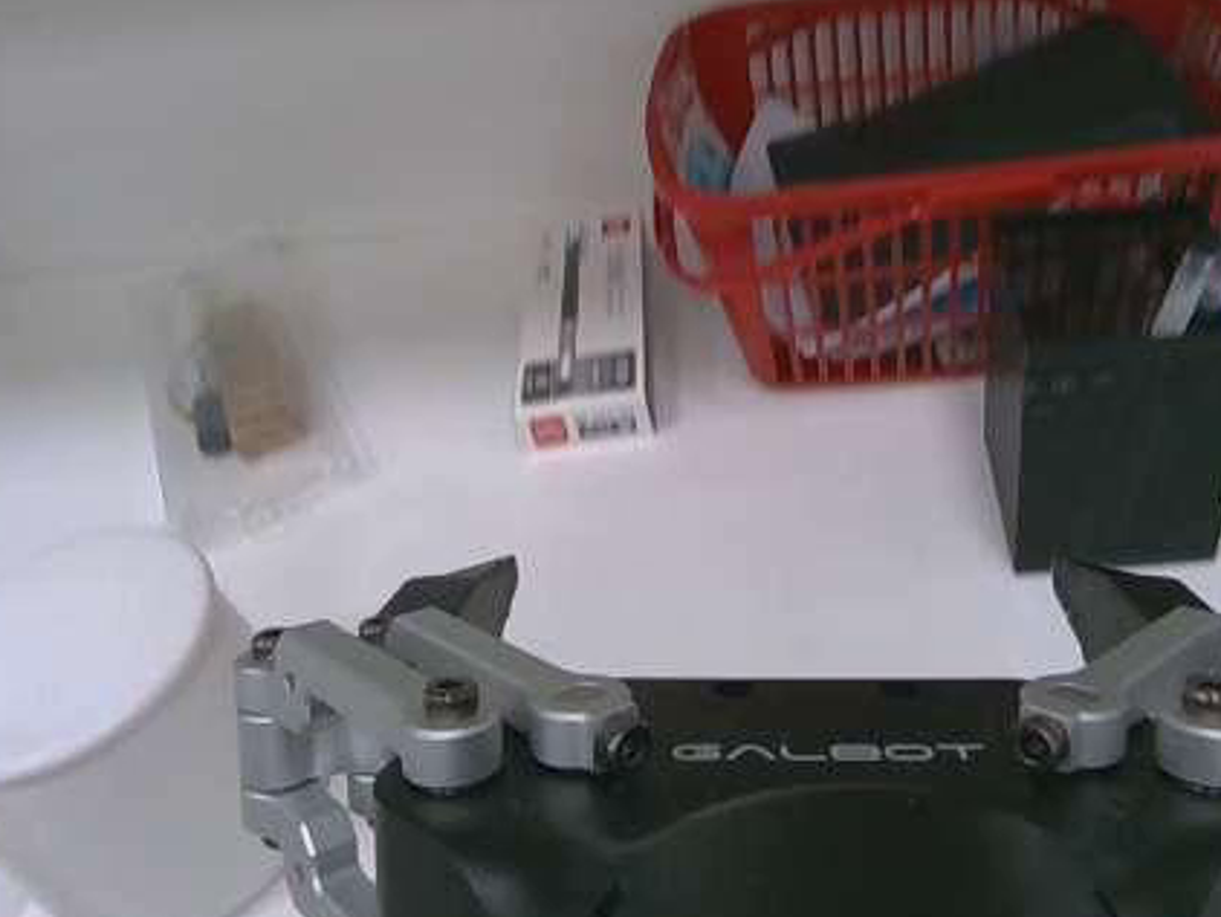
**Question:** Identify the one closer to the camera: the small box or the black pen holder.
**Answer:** That's the black pen holder.

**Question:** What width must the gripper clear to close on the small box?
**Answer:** Somewhere near 0.057 m.

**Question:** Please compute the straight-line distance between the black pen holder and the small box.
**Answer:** I get 0.251 m.

